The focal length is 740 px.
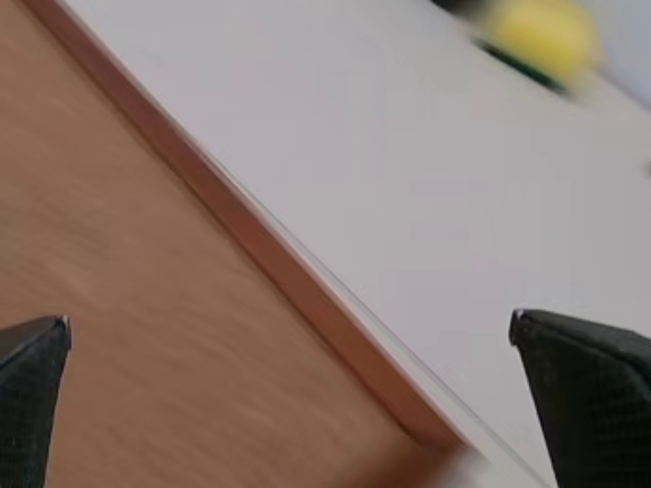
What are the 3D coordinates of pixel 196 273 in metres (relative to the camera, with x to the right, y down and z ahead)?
(-0.044, 0.010, 0.247)

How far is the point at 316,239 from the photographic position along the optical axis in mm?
303

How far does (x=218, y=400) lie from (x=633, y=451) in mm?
151

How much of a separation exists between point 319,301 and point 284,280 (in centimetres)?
1.5

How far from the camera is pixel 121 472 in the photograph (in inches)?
7.24

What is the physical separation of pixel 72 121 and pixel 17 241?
0.226 ft

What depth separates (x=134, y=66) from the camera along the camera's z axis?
329 millimetres

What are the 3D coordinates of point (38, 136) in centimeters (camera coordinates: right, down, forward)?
(-10.3, -3.9, 25.6)

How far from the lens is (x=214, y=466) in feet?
0.652

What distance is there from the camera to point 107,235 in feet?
0.784

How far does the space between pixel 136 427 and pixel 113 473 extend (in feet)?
0.052

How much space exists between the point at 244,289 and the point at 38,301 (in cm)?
7.2

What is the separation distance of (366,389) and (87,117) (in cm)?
14.6

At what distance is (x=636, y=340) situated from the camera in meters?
0.088

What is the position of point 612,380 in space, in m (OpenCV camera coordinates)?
(0.030, 0.015, 0.083)

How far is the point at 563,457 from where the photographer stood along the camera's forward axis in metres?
0.096

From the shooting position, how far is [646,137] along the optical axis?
0.567 metres

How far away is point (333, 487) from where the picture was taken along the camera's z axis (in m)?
0.212
